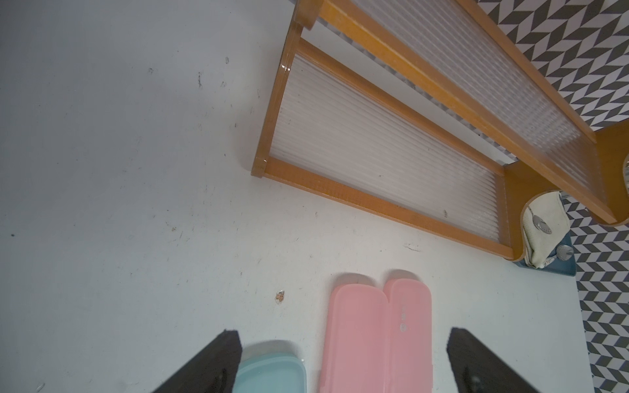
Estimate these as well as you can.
Checking: how far is the point at column 171, row 169 from my camera right now?
A. 12.1 in
B. 8.5 in
Answer: B
Give me the depth of the point at column 200, row 378.
A. 2.8 in
B. 8.2 in
C. 4.8 in
Answer: A
How much distance separates the camera from the point at column 394, row 109?
A. 9.1 in
B. 14.1 in
Answer: B
For my depth test, please say which of the point at column 370, row 33 and the point at column 305, row 194 is the farther object.
A. the point at column 370, row 33
B. the point at column 305, row 194
Answer: B
What's the distance to the point at column 93, row 32 from the camera position?
A. 13.5 in
B. 22.3 in
C. 36.6 in
D. 8.2 in
Answer: D
Give me the range from the camera to the point at column 146, row 188.
A. 8.0 in
B. 12.4 in
C. 5.2 in
Answer: A
From the point at column 370, row 33, how far is the point at column 146, row 188?
A. 5.9 in
B. 13.1 in
C. 8.8 in
D. 4.0 in
Answer: C
